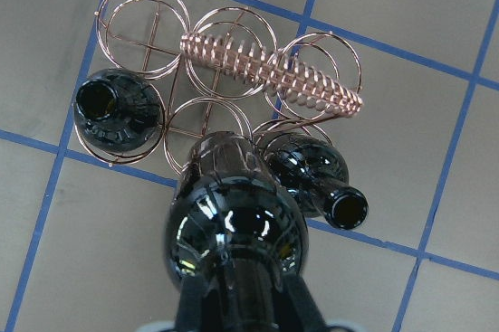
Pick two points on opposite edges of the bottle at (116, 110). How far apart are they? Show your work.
True span ≈ 7.0 cm
Endpoints: (85, 141), (146, 81)
Span in pixels = √((146 - 85)² + (141 - 81)²) = 86 px
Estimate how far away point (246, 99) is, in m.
0.51
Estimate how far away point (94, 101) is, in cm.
25.0
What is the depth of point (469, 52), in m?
0.53
